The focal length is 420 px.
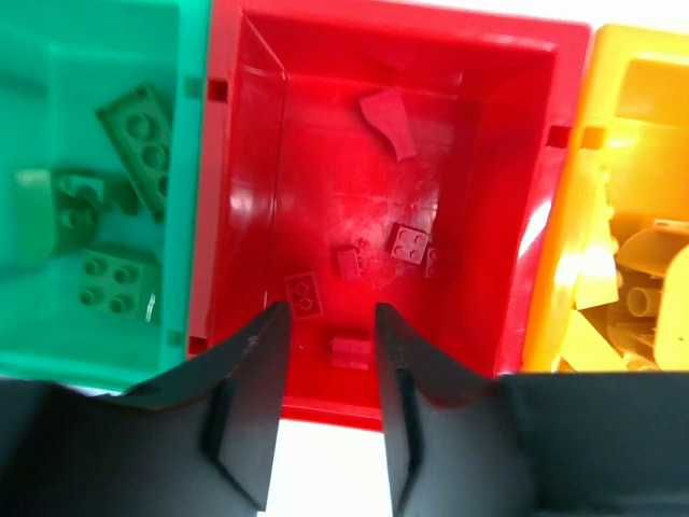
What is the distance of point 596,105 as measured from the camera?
0.426ft

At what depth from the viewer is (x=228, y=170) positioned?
143 millimetres

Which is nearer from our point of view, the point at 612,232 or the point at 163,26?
the point at 163,26

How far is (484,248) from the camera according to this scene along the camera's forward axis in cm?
17.3

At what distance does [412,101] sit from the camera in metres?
0.202

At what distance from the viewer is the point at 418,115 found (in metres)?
0.203

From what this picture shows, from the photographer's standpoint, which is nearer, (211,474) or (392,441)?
(211,474)

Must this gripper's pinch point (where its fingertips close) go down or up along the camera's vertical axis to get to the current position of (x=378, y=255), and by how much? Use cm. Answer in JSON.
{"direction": "up", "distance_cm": 2.1}

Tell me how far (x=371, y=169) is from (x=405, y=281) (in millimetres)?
60

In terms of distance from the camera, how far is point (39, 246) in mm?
197

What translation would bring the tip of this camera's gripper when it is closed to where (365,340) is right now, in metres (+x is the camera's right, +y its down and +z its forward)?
(0.015, 0.023, 0.067)

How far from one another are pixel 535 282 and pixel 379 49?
10.0 centimetres

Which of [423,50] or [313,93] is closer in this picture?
[423,50]

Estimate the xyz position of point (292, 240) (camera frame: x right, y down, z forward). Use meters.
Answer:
(-0.029, -0.012, 0.219)

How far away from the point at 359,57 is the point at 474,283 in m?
0.104

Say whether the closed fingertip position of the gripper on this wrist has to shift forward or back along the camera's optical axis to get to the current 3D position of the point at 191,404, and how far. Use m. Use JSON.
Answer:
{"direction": "back", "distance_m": 0.089}

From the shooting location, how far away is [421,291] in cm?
21.9

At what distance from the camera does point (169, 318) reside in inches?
5.98

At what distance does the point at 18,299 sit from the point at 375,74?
0.674ft

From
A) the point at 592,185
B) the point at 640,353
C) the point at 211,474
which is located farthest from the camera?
the point at 640,353

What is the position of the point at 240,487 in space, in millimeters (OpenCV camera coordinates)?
(-22, 45, 85)

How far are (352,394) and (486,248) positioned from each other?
9.3cm

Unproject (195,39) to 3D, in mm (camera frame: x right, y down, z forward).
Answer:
(-49, -72, 134)

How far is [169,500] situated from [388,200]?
0.564ft

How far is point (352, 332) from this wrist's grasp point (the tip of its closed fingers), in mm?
80

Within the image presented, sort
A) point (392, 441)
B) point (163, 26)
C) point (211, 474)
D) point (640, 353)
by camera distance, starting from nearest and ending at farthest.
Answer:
point (211, 474), point (392, 441), point (163, 26), point (640, 353)

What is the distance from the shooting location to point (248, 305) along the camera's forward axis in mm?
192
